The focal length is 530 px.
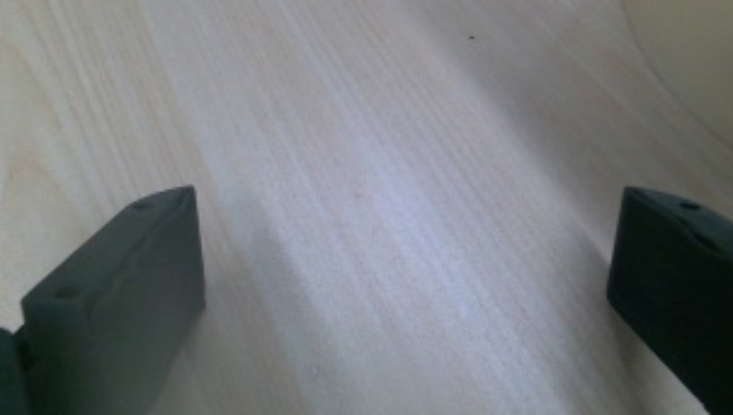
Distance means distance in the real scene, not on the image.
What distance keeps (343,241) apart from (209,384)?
0.120 feet

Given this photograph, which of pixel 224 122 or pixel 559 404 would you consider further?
pixel 224 122

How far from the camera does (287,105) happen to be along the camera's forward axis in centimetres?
12.4

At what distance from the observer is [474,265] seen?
0.348 feet

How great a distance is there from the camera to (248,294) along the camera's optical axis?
0.338 ft

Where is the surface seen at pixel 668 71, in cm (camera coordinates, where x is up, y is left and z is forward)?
(3.3, -7.2, 12.5)

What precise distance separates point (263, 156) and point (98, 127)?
0.131 ft

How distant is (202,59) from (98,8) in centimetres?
3.6

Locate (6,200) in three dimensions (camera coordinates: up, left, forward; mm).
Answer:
(2, 78, 112)

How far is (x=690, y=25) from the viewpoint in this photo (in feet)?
0.38

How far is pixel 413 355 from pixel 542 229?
3.8 centimetres

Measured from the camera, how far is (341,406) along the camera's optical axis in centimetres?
9.4

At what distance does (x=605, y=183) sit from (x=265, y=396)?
8.2 centimetres

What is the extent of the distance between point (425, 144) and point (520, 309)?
0.04 meters

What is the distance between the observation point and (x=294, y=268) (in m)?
0.11

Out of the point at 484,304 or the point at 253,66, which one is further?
the point at 253,66

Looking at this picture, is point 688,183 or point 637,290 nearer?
point 637,290

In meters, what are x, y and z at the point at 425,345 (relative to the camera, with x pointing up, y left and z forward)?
(-0.026, -0.011, 0.099)

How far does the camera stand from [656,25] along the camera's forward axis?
126 millimetres

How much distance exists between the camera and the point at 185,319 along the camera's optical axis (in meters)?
0.09

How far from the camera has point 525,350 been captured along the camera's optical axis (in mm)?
99
